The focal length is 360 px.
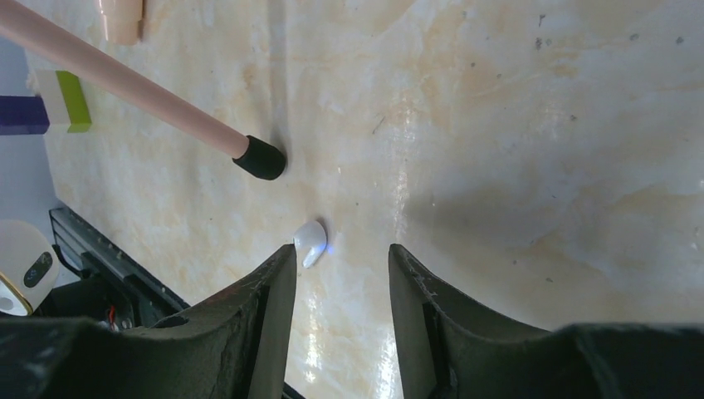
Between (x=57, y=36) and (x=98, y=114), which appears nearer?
(x=57, y=36)

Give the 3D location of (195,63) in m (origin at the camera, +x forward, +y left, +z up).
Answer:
(0.249, 0.110, 0.097)

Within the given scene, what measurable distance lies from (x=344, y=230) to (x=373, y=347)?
0.213 feet

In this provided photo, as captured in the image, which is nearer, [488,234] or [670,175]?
[670,175]

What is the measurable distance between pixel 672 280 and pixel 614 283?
0.014 metres

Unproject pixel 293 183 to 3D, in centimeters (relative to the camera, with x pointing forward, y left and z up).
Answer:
(20.8, 3.4, 1.1)

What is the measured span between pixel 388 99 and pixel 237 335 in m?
0.119

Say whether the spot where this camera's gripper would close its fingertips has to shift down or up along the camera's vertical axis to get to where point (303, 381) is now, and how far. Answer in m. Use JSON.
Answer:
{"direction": "down", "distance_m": 0.102}

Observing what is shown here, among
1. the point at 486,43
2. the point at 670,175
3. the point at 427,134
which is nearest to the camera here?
the point at 670,175

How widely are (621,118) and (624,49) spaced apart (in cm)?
1.9

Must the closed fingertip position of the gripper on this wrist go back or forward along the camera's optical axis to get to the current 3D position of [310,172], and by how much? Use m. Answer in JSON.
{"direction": "forward", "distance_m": 0.048}

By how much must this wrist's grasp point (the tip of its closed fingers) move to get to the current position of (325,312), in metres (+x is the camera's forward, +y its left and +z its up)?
(0.063, 0.012, -0.045)

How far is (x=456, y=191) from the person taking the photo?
0.475 ft

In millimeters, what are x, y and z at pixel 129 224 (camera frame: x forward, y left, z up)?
(406, 254, -26)

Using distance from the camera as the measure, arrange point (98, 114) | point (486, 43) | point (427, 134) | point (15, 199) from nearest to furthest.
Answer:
point (486, 43), point (427, 134), point (98, 114), point (15, 199)

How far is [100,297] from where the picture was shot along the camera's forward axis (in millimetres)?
472

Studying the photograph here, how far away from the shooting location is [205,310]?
81mm

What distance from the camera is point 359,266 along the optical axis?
18.7cm

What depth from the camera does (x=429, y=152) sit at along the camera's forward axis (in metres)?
0.149

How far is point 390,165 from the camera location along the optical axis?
163 mm

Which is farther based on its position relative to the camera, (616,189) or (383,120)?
(383,120)

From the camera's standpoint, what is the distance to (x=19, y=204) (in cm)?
63.8

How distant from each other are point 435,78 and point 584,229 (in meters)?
0.076

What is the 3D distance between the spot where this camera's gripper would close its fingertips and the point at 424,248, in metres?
0.038

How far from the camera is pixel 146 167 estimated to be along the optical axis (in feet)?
1.122

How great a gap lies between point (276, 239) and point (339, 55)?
0.119 meters

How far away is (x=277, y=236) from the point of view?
0.748 ft
